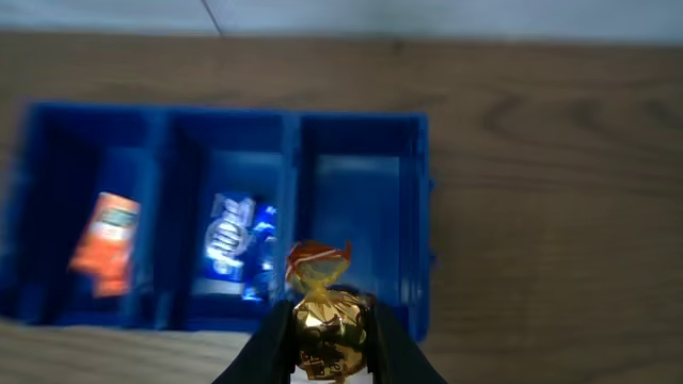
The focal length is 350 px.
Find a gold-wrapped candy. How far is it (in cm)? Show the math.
Position in the image: (331, 313)
Opposite edges: (294, 315), (366, 306)
Span in the image = sqrt((366 - 294)^2 + (315 - 306)^2) = 73 px
Actual span: about 1.8 cm
Depth = focal length * actual span / span in the image = 350 * 1.8 / 73 = 8.6 cm
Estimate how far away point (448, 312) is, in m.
0.30
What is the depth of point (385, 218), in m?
0.31
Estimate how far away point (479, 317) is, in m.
0.30
